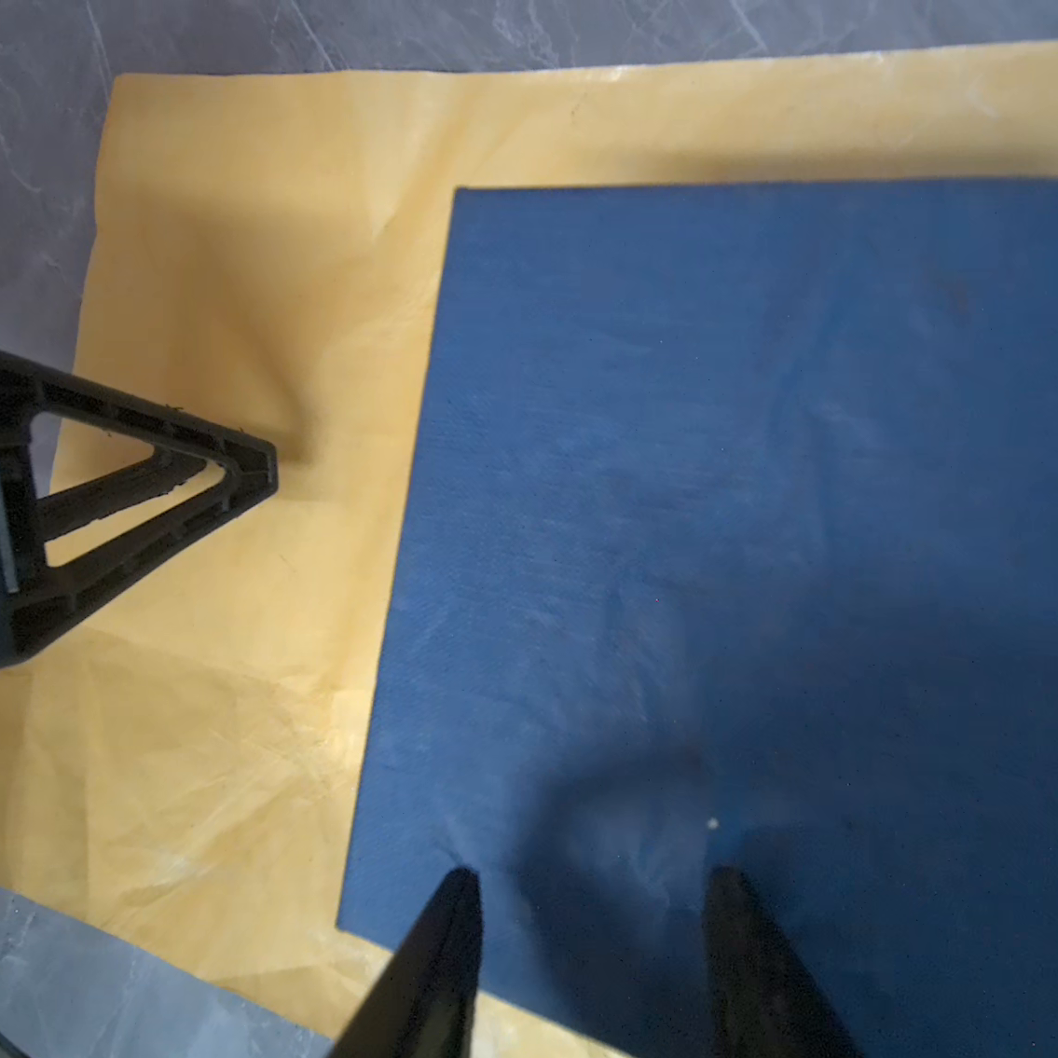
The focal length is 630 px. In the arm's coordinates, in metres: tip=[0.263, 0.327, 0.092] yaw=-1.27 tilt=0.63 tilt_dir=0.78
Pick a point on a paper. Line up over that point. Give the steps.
Paper: at (135, 778)
Where the gripper would land: (611, 881)
Error right in the picture ≈ -0.181 m
Error up in the picture ≈ -0.014 m (measured in the arm's xy plane; from this camera angle, the point appears above the landing spot)
Picture right, in the arm's axes = (cos(yaw), sin(yaw)) = (cos(-1.27), sin(-1.27)) = (0.296, -0.955)
Picture up, in the arm's axes = (-sin(yaw), cos(yaw)) = (0.955, 0.296)
Move = error right × picture right + error up × picture up = -0.181 × (0.296, -0.955) + (-0.014) × (0.955, 0.296) = (-0.067, 0.169) m
Target = tip + move = (0.263, 0.327) + (-0.067, 0.169) = (0.196, 0.496) m
Distance to move = √((-0.067)² + 0.169²) = 0.182 m
Lined up before moving (within 0.02 m)? 0.182 ≥ 0.02, so no
